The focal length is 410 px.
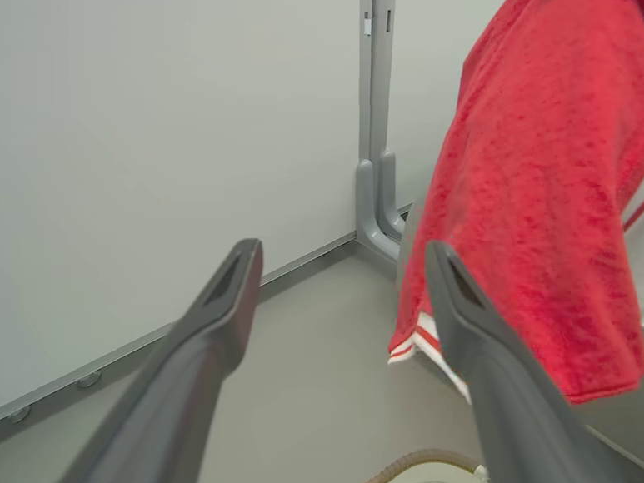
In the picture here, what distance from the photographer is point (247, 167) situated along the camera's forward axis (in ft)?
1.96

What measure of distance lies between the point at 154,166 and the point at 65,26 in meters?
0.17

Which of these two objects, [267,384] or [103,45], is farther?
[267,384]

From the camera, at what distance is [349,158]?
72.5cm

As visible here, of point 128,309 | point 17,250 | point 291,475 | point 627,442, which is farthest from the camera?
point 128,309

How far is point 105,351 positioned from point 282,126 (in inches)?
16.04

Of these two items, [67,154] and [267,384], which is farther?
[267,384]

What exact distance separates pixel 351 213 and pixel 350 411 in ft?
1.20

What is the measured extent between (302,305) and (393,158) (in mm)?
328

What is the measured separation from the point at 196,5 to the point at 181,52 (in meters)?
0.06

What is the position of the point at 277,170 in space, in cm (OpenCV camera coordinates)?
(-6.7, -11.1, 63.3)

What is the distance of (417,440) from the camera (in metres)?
0.53

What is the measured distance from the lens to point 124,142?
18.52 inches

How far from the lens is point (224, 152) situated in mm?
561

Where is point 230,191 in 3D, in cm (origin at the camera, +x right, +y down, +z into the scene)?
(-13.1, -7.3, 59.2)

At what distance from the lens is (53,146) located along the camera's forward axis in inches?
16.78

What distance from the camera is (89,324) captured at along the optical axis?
1.759 feet

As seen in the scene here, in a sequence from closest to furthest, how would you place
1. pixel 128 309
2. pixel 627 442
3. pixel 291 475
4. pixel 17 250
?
pixel 627 442 → pixel 17 250 → pixel 291 475 → pixel 128 309

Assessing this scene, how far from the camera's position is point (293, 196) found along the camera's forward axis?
26.68 inches

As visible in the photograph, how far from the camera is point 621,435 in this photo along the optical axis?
39.4 centimetres

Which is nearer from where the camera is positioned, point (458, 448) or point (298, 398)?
point (458, 448)

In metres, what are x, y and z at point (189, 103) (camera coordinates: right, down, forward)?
(-0.162, -0.170, 0.501)

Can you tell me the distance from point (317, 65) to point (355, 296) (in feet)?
1.31
